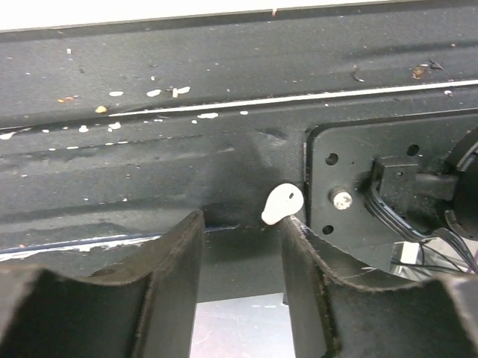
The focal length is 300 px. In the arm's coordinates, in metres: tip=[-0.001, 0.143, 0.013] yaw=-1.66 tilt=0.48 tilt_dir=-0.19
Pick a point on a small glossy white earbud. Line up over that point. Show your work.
Small glossy white earbud: pixel (284, 201)
Spot straight below the gripper: (241, 214)
Error right in the picture ≈ 0.021 m
Error up in the picture ≈ 0.007 m
Picture right, in the arm's axes = (cos(yaw), sin(yaw)) = (cos(-1.66), sin(-1.66)) = (-0.089, -0.996)
Picture up, in the arm's axes = (-sin(yaw), cos(yaw)) = (0.996, -0.089)
Move = error right × picture right + error up × picture up = 0.021 × (-0.089, -0.996) + 0.007 × (0.996, -0.089) = (0.005, -0.022) m
Target = tip + move = (-0.001, 0.143) + (0.005, -0.022) = (0.004, 0.121) m
Distance to move = √(0.005² + (-0.022)²) = 0.023 m
Lined up before the move (within 0.02 m)? 0.023 ≥ 0.02, so no
